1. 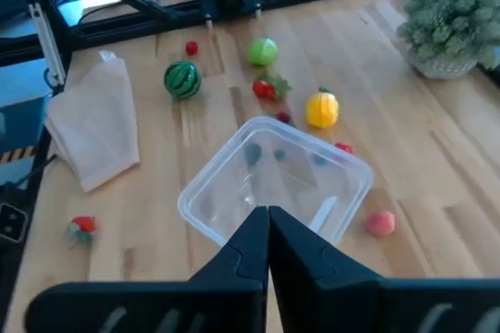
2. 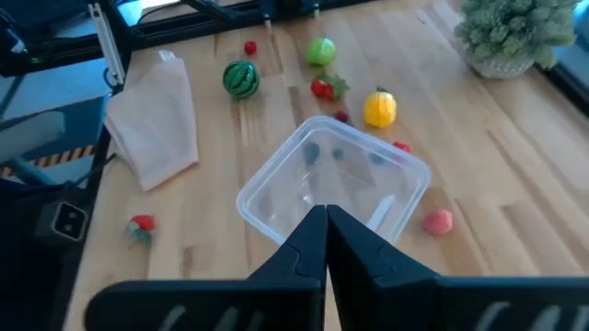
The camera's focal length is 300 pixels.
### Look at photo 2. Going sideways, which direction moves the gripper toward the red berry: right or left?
Left.

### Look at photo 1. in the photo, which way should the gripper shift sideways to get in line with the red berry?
Left.

